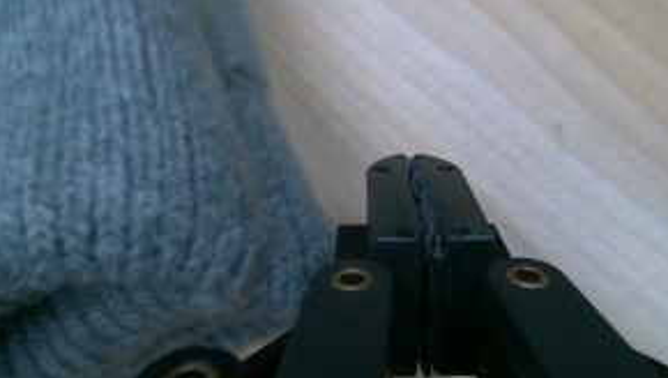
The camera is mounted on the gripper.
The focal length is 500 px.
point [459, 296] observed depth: 8 centimetres
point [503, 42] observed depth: 14 centimetres
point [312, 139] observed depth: 14 centimetres
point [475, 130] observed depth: 13 centimetres
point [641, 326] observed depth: 11 centimetres
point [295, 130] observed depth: 14 centimetres
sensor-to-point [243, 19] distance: 16 centimetres
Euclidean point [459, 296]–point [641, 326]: 6 centimetres
